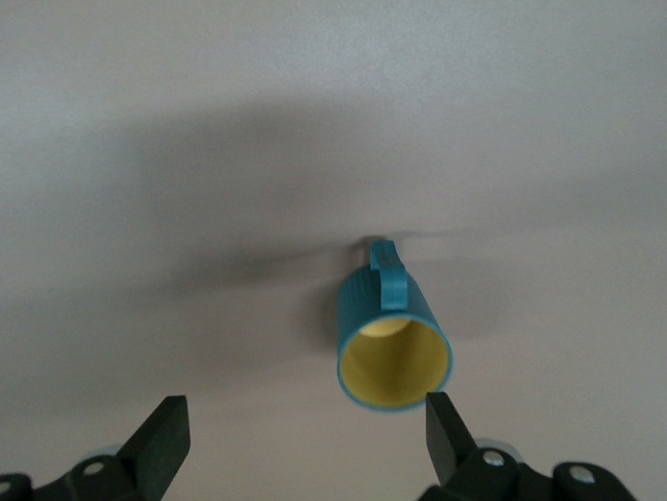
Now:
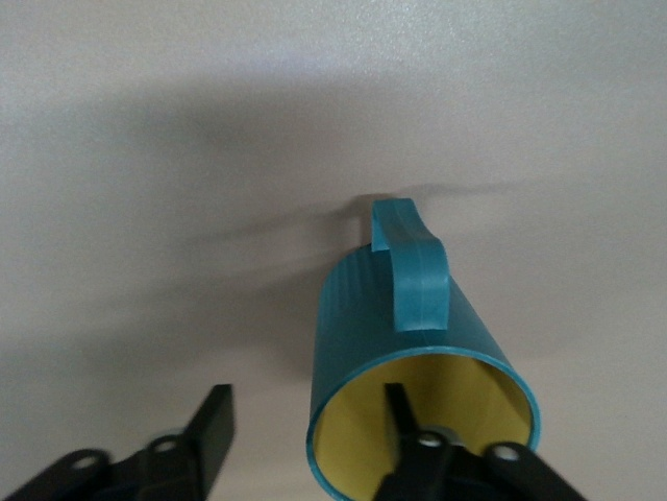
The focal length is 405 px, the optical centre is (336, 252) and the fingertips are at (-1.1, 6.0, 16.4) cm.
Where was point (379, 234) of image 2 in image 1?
[374, 259]
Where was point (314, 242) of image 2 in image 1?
[336, 263]
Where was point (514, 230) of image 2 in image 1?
[454, 257]
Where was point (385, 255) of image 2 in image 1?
[377, 271]
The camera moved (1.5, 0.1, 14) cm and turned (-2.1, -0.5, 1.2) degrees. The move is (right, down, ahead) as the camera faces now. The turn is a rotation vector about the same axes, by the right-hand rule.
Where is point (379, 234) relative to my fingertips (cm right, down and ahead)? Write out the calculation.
Same point in image 1: (374, 259)
Lens distortion: small
Corrected for the turn = (374, 259) rotated by (2.1, 0.5, -1.2) degrees = (378, 243)
Parallax in y = 243 − 234 = 9 px, too small to triangulate
Depth ≈ 18.9 cm
Right of the camera = (x − centre x) × depth ÷ focal length = (379 − 336) × 18.9 ÷ 405 = 2.0 cm
Down from the camera = (y − centre y) × depth ÷ focal length = (234 − 252) × 18.9 ÷ 405 = -0.8 cm
Offset = (right, down, depth) − fingertips = (2.0, -0.8, 18.9) − (-1.1, 6.0, 16.4) = (3.1, -6.8, 2.5) cm
Between the fingers? no
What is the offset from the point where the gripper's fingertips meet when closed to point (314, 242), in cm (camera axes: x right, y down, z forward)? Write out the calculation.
Same point in image 1: (336, 263)
Lens distortion: small
Corrected for the turn = (336, 263) rotated by (2.1, 0.5, -1.2) degrees = (340, 248)
Parallax in x = 340 − 314 = 26 px
Pixels from centre = 340 − 336 = 4 px
Depth = (focal length × move right − pixels from centre × move ahead) ÷ parallax = (405 × 1.5 − 4 × 14) ÷ 26 = (607.5 − 56) ÷ 26 = 551.5 ÷ 26 = 21.2 cm
Right of the camera = (x − centre x) × depth ÷ focal length = (314 − 336) × 21.2 ÷ 405 = -1.2 cm
Down from the camera = (y − centre y) × depth ÷ focal length = (242 − 252) × 21.2 ÷ 405 = -0.5 cm
Offset = (right, down, depth) − fingertips = (-1.2, -0.5, 21.2) − (-1.1, 6.0, 16.4) = (-0.1, -6.5, 4.8) cm
Between the fingers? no
